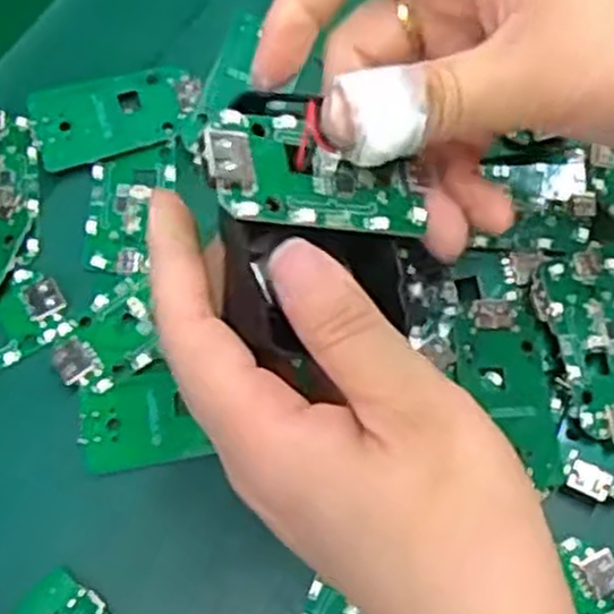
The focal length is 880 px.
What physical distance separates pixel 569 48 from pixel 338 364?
0.092 m

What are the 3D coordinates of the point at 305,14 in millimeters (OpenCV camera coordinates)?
(0, -79, 242)

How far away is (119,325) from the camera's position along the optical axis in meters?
0.306

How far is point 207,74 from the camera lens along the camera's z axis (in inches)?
13.19

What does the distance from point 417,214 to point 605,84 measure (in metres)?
0.056

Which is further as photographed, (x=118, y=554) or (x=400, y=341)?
(x=118, y=554)

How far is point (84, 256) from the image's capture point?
317 mm

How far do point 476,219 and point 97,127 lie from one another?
15.6 centimetres

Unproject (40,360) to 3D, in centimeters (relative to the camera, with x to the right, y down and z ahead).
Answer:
(-9.3, 1.9, 30.5)

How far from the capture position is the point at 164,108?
1.092 feet

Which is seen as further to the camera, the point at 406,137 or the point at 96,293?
the point at 96,293

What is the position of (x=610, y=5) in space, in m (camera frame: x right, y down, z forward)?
(0.070, -0.070, 0.207)

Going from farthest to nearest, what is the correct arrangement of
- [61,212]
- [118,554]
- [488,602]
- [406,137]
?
[61,212] → [118,554] → [406,137] → [488,602]

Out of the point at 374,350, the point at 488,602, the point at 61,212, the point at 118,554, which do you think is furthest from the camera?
the point at 61,212

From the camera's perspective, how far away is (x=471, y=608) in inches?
6.92

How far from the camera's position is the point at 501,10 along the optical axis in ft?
0.728

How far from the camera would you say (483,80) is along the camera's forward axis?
8.56 inches

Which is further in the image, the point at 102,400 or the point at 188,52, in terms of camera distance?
the point at 188,52

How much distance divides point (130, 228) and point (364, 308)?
14.3cm

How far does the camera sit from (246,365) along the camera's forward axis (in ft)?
0.664

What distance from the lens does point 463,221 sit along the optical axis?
239 millimetres

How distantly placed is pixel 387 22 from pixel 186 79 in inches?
4.36

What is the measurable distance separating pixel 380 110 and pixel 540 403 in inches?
4.84
